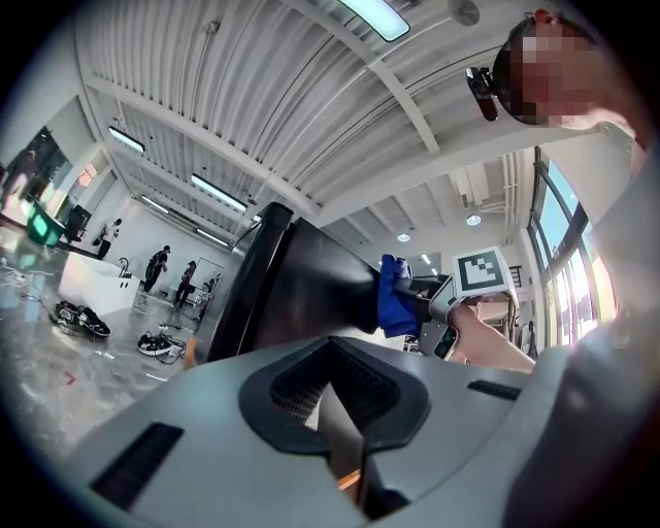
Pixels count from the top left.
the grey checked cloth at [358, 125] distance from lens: Not in frame.
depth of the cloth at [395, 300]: 0.27 metres.
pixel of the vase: Vase not found.
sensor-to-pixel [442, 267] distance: 5.20 metres.
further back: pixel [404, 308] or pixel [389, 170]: Pixel [389, 170].
